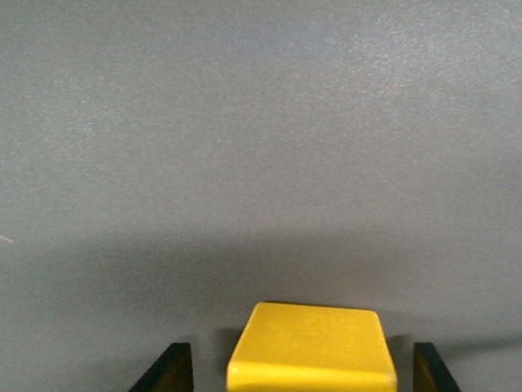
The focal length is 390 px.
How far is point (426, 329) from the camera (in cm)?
15.6
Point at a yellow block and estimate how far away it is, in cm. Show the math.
Position in the image: (312, 374)
Edge pixels: (227, 380), (395, 384)
Size in pixels = √((395 - 227)² + (384 - 380)²) = 168 px
Real size ≈ 4.6 cm
Depth = focal length × real size / size in pixels = 390 × 4.6 / 168 = 10.7 cm
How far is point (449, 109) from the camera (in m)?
0.144
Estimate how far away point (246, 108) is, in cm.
14.3
